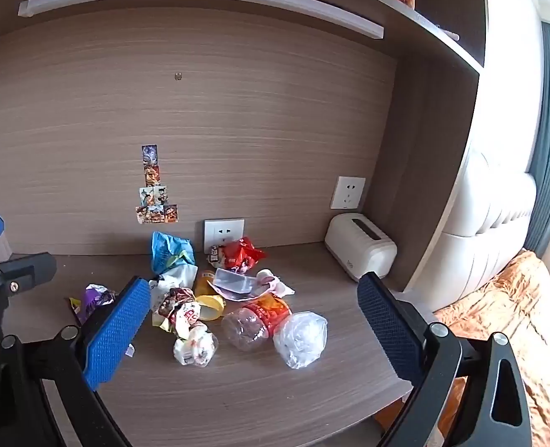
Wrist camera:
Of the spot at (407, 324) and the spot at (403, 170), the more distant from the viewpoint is the spot at (403, 170).
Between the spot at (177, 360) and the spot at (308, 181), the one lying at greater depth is the spot at (308, 181).
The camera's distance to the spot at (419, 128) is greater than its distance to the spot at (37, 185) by 4.9 inches.
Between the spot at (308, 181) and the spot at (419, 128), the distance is 11.0 inches.
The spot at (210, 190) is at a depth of 19.1 inches.
